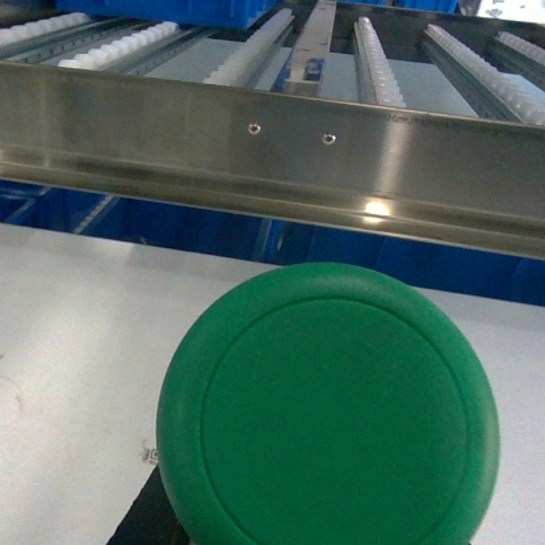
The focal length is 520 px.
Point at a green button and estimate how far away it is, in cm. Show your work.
Position in the image: (328, 435)
Endpoints: (156, 437), (499, 437)
Size in pixels = 499 - 156 = 343 px
Actual size: about 4.2 cm
Distance from the camera = focal length * actual size / size in pixels = 520 * 4.2 / 343 = 6.4 cm
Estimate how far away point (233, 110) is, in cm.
38.6
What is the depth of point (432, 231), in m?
0.421
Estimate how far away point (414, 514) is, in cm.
6.0
